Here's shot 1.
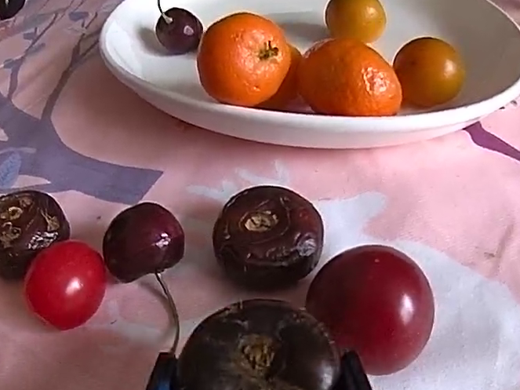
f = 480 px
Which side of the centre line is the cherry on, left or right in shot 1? left
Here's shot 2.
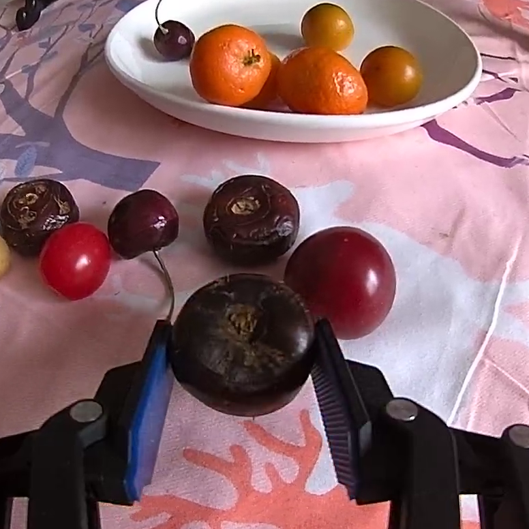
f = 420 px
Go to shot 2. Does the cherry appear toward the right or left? left
